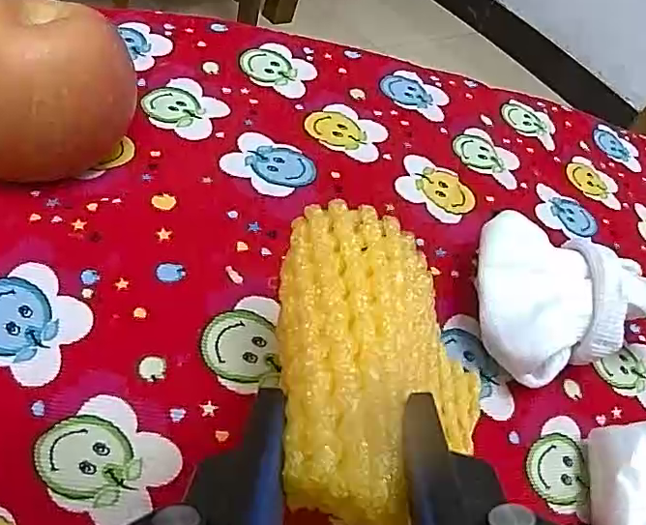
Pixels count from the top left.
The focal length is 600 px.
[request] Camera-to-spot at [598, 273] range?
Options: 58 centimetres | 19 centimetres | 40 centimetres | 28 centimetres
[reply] 19 centimetres
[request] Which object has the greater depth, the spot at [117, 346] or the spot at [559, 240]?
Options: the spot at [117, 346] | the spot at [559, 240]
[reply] the spot at [559, 240]
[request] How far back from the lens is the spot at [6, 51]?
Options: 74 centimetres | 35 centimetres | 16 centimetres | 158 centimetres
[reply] 16 centimetres
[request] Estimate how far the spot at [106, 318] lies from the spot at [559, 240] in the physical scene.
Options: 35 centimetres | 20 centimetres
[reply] 20 centimetres
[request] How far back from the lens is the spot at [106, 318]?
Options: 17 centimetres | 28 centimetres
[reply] 17 centimetres
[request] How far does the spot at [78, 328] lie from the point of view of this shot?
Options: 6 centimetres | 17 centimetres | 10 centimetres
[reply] 17 centimetres
